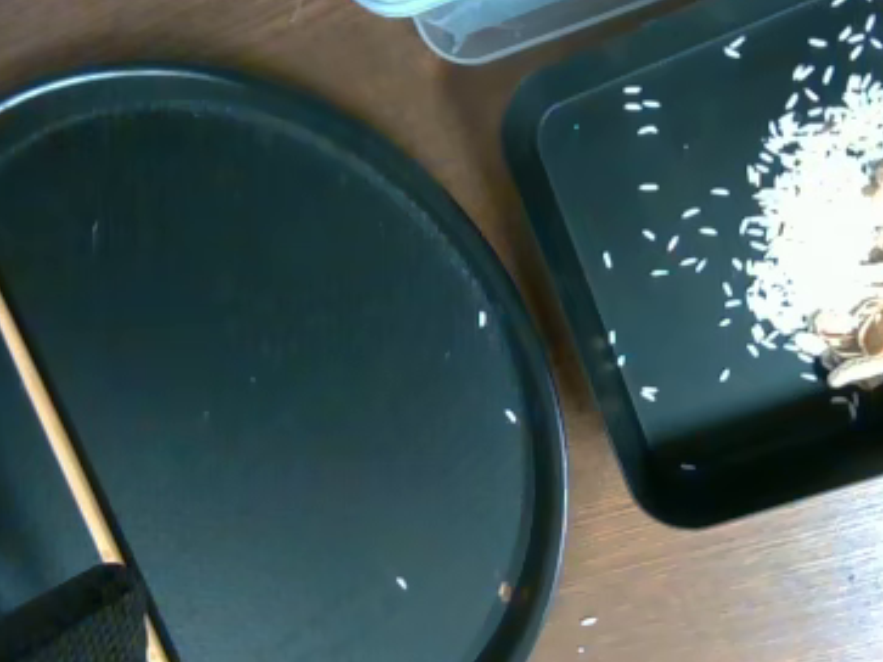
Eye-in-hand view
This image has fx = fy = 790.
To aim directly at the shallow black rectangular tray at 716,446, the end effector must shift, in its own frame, down.
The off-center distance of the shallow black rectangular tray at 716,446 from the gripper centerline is 8.6 centimetres to the right.
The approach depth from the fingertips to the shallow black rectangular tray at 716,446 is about 21.5 centimetres.
